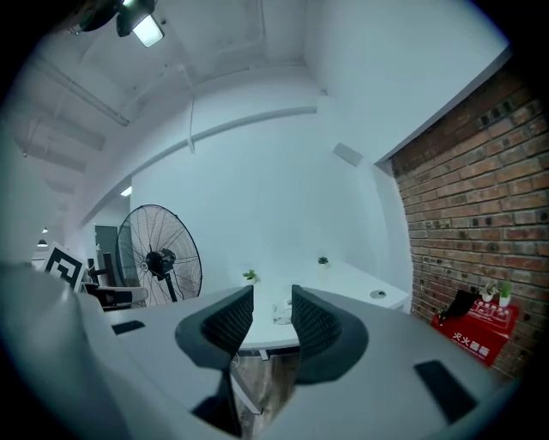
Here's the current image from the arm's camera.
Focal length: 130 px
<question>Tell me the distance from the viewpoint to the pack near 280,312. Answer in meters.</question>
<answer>about 0.413 meters</answer>
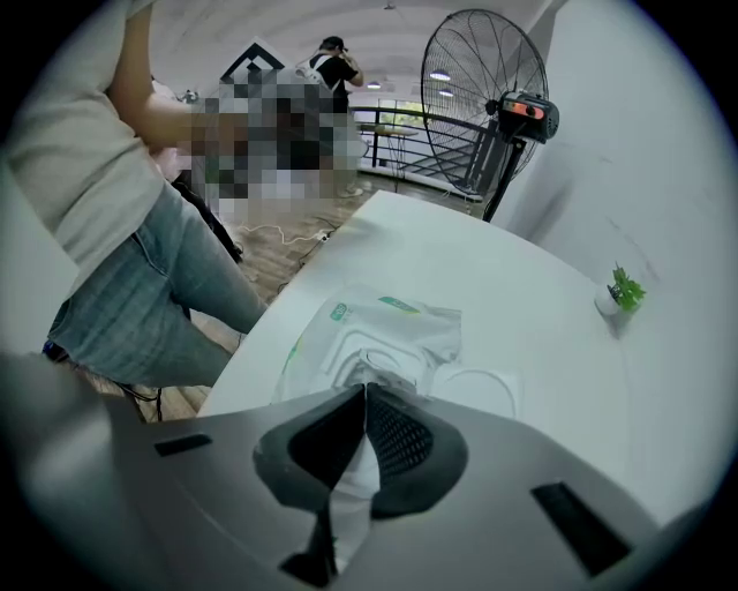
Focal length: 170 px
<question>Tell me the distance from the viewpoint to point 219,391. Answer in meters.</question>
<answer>about 0.118 meters</answer>
